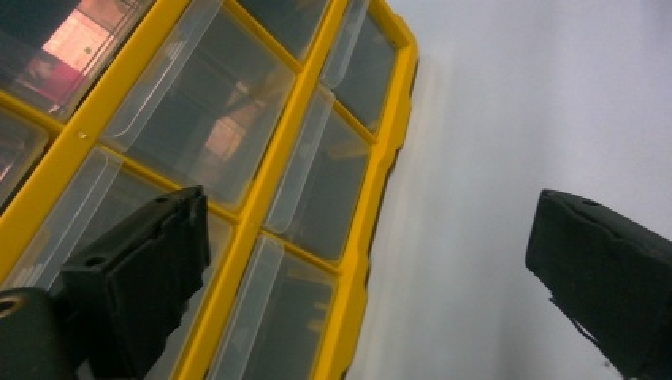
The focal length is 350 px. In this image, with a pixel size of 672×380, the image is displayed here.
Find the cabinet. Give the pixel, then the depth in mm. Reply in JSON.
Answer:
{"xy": [262, 181], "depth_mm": 214}

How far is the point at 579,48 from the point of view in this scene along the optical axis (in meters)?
0.25

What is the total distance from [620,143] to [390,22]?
220mm

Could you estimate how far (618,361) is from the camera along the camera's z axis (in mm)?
71

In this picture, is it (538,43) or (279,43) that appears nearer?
(279,43)

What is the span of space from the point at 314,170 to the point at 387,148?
0.269 ft

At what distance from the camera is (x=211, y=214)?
192mm

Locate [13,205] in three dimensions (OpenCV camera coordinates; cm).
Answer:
(-12.2, 0.6, 12.9)

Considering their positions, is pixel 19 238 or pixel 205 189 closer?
pixel 19 238

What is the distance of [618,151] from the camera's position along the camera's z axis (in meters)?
0.20

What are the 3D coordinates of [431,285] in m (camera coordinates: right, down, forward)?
(0.066, 0.066, 0.236)

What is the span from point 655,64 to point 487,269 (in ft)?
0.54

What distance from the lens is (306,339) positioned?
0.23 meters

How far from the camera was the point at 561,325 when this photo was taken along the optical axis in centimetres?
18.0

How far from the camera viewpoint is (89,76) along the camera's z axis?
0.16m

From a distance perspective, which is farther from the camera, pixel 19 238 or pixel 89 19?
pixel 89 19

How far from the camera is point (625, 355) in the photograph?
70 millimetres

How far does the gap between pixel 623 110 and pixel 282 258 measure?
232mm
